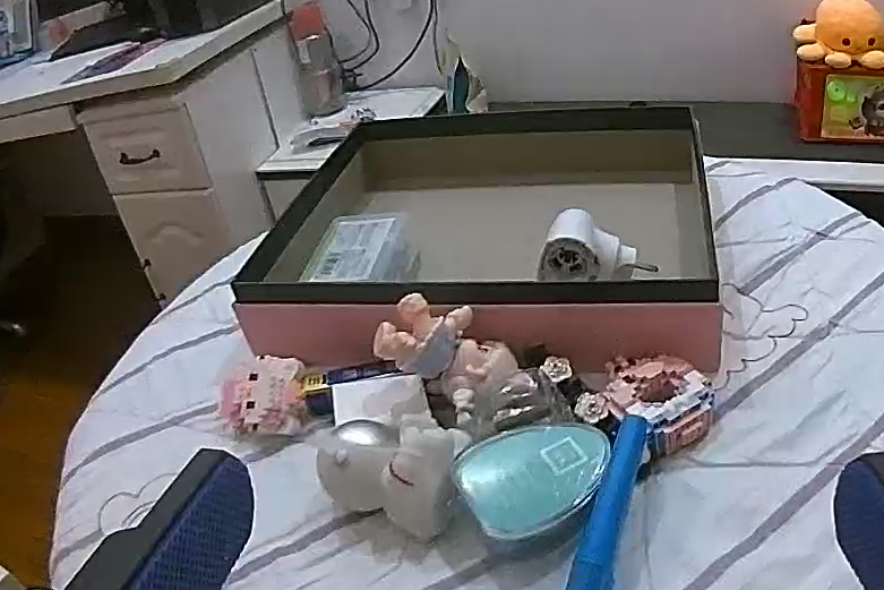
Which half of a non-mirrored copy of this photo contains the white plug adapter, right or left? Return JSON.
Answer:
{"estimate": "right"}
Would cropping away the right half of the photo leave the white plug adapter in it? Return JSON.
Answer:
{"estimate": "no"}
